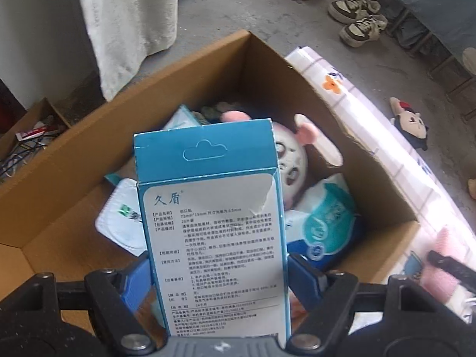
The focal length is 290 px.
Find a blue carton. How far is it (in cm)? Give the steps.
Pixel: (215, 221)
Opposite edges: (147, 246), (284, 231)
Apparent size = sqrt((284 - 147)^2 + (246 - 231)^2) = 138 px
Actual size: about 6.2 cm
Depth = focal length * actual size / apparent size = 290 * 6.2 / 138 = 13.0 cm
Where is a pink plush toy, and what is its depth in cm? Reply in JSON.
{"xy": [290, 159], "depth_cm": 29.3}
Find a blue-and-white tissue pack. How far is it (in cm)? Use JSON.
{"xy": [327, 225], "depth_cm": 29.9}
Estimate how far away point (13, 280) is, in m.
0.240
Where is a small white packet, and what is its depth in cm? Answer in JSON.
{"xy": [120, 221], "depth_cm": 26.8}
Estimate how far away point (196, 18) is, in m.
0.921
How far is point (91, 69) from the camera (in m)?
0.767
